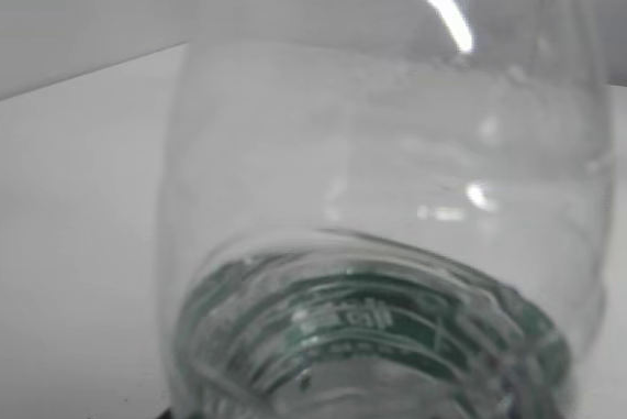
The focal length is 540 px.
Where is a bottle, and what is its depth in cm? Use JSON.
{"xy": [387, 189], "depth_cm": 34.1}
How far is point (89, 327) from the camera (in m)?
0.214
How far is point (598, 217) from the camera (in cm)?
32.8
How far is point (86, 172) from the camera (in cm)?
32.8
